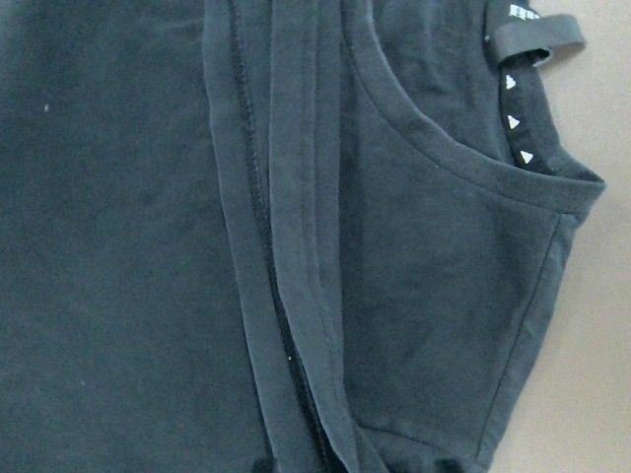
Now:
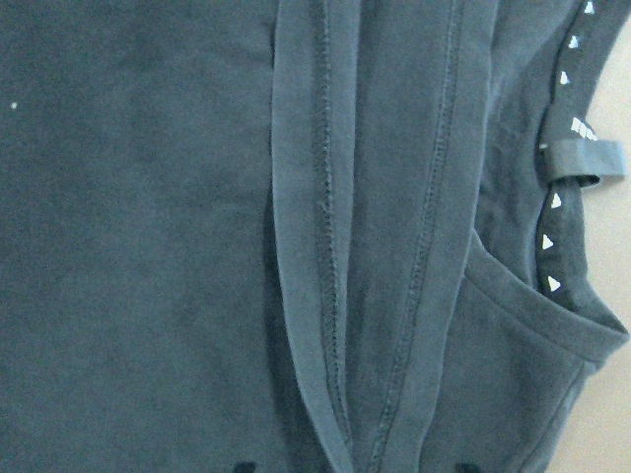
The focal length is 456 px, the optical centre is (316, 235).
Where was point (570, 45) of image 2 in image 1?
out of view
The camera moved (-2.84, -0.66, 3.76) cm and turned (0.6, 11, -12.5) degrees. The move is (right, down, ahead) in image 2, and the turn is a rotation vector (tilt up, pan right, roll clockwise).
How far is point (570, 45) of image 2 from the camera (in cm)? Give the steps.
Match in image 1: out of view, so can't triangulate
Depth ~ 20.9 cm
